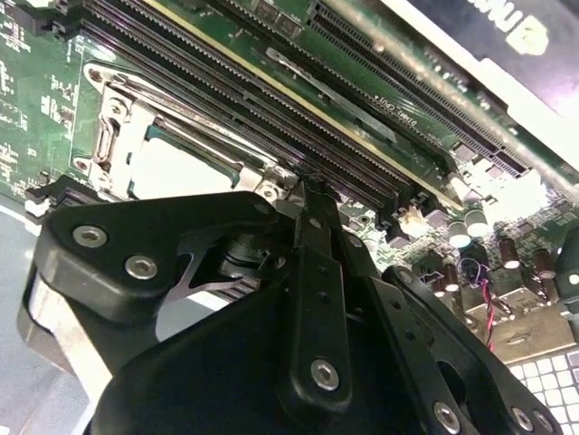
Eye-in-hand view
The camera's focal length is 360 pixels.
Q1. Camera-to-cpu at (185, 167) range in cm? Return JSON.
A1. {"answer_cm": 15.3}

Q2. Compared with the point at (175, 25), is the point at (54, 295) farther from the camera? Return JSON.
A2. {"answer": false}

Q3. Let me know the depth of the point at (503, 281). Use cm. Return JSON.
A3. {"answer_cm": 16.1}

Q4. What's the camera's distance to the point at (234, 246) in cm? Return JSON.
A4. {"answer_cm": 10.8}

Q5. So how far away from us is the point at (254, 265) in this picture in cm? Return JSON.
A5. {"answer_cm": 11.3}

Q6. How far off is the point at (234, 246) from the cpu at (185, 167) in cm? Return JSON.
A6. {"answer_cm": 6.1}

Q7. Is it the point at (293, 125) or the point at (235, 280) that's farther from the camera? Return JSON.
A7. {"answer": "point at (293, 125)"}

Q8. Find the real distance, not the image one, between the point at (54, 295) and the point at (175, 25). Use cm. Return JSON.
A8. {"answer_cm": 9.1}

